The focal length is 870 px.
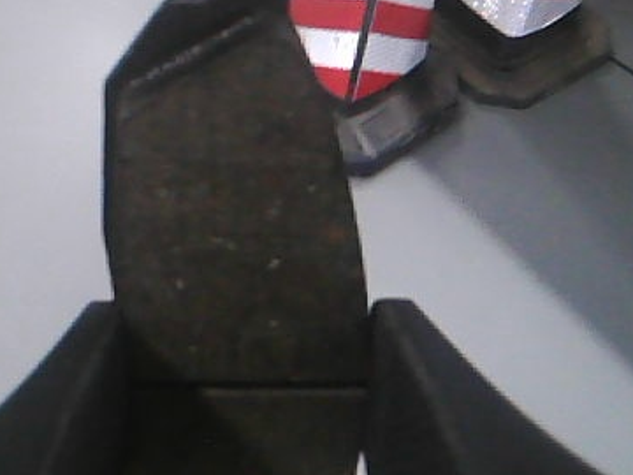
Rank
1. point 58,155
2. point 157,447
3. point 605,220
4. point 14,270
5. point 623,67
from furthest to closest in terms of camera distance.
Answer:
point 623,67
point 605,220
point 58,155
point 14,270
point 157,447

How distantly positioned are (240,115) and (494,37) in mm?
1580

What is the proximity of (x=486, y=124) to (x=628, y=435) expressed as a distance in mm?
583

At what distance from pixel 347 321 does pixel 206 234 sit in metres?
0.021

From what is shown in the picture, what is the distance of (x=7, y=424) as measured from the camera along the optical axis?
0.088 m

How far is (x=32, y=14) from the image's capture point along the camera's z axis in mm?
1569

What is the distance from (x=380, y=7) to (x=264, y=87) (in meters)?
1.245

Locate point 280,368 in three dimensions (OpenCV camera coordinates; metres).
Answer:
(-0.005, 0.019, 0.126)

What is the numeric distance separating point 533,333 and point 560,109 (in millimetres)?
497

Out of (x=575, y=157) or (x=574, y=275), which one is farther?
(x=575, y=157)

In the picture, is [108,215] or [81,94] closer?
[108,215]

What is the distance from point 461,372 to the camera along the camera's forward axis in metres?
0.102

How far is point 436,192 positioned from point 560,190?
21.7 cm

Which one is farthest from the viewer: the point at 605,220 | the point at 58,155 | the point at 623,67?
the point at 623,67

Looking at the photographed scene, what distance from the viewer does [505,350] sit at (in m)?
1.319

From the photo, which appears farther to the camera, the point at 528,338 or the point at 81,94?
the point at 81,94

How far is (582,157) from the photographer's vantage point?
157.6 centimetres

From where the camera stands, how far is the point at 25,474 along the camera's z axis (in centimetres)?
7.6

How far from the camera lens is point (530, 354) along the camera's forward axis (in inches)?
52.12

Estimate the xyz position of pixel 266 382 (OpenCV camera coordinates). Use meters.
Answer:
(-0.007, 0.021, 0.129)

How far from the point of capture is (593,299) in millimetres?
1398

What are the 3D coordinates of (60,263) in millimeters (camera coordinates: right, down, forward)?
(-374, 38, 1261)

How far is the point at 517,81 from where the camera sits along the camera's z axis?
162.4cm
